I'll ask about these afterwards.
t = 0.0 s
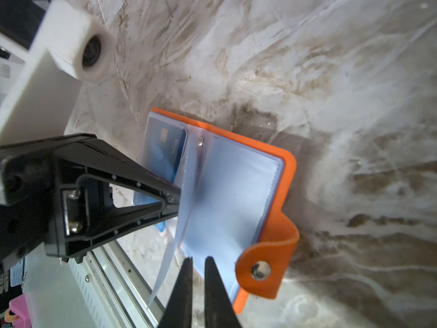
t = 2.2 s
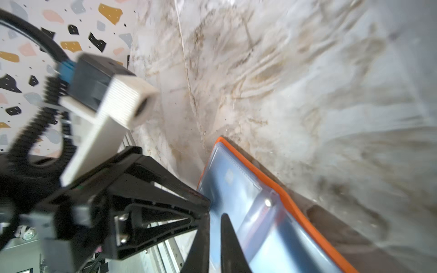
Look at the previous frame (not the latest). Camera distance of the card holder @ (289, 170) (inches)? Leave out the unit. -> 3.9
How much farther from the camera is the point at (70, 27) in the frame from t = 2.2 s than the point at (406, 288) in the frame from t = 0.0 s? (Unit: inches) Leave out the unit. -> 11.9
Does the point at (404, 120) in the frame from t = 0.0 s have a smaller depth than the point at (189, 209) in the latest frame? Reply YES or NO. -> YES
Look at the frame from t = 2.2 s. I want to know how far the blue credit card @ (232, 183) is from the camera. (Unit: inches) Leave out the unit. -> 5.1
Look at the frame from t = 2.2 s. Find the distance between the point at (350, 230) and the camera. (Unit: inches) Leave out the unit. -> 3.3
